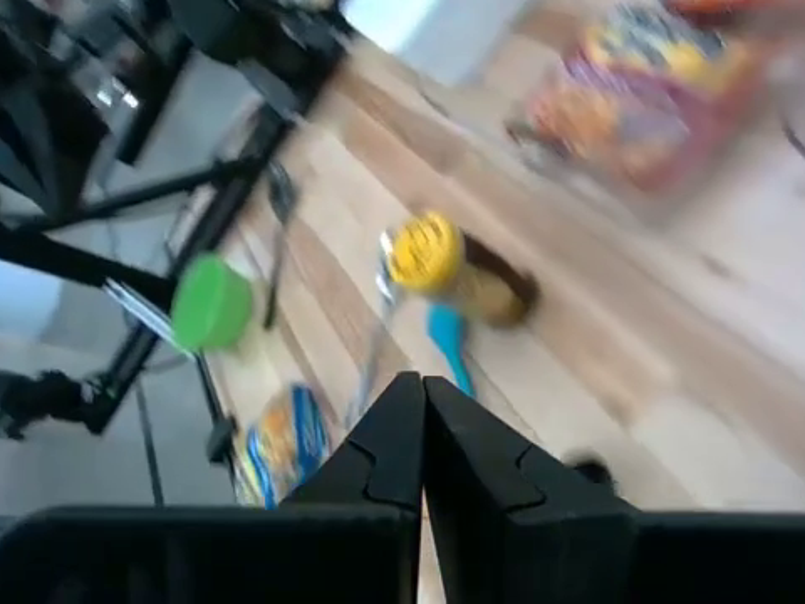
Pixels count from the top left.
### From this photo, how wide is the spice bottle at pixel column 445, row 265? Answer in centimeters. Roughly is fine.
The real width of the spice bottle at pixel column 445, row 265 is roughly 4 cm.

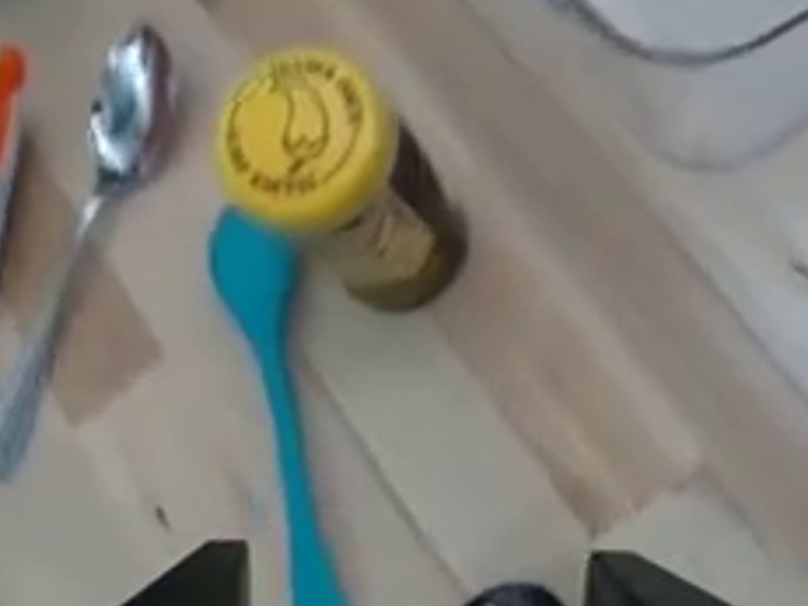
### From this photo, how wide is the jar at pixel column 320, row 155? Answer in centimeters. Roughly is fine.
The real width of the jar at pixel column 320, row 155 is roughly 4 cm.

